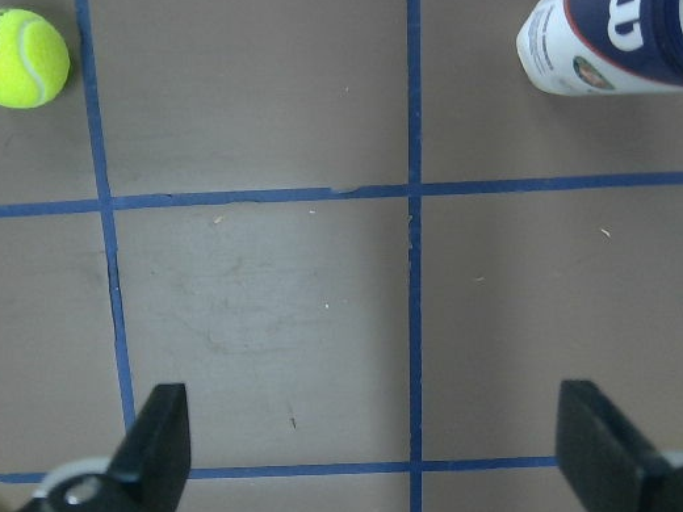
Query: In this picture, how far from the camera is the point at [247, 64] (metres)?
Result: Roughly 0.452 m from the viewpoint.
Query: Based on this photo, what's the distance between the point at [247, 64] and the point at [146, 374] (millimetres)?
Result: Approximately 264 mm.
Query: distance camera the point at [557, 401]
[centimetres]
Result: Roughly 51.0 cm.
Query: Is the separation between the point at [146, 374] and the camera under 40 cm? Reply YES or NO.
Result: NO.
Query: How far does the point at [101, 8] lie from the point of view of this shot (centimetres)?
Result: It's roughly 44.2 cm from the lens.
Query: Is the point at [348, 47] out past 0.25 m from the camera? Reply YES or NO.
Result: YES.
